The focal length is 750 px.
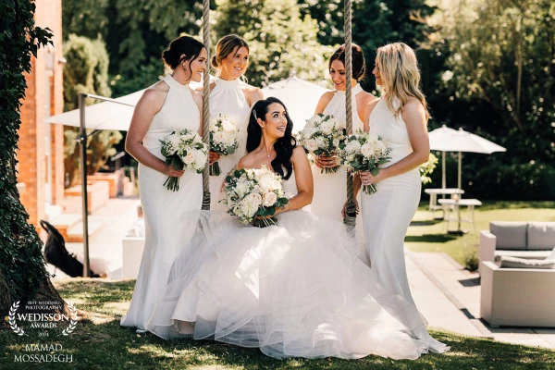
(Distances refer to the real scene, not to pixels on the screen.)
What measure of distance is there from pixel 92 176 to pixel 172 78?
779 inches

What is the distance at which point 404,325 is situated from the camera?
5512 mm

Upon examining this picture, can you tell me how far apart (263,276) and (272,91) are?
22.1ft

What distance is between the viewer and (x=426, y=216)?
2261 cm

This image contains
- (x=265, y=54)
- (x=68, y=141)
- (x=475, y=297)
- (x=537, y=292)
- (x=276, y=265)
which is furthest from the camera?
(x=68, y=141)

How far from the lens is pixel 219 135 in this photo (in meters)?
6.13

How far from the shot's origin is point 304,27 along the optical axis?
1756 cm

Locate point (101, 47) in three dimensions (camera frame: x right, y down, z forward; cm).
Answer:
(-583, -455, 2478)

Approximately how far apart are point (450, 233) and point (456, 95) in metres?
11.2

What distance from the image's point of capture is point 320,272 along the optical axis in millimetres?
5445

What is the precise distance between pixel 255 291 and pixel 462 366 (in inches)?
60.2

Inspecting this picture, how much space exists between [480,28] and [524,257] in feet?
55.3

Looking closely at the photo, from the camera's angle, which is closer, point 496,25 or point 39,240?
point 39,240

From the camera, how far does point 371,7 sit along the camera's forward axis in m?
31.4

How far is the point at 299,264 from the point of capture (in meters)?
5.46

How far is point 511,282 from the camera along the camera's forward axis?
388 inches

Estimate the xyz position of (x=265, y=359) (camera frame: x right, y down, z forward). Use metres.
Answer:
(-0.08, 1.16, 4.99)

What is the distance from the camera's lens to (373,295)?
5562 mm

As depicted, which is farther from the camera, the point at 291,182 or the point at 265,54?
the point at 265,54

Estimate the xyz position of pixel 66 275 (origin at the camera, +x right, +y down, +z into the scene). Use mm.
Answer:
(-3270, 1395, 11578)

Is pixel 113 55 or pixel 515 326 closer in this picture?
pixel 515 326

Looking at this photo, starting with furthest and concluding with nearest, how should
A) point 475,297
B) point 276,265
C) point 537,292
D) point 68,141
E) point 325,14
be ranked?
point 325,14 → point 68,141 → point 475,297 → point 537,292 → point 276,265

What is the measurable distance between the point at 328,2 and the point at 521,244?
61.3ft
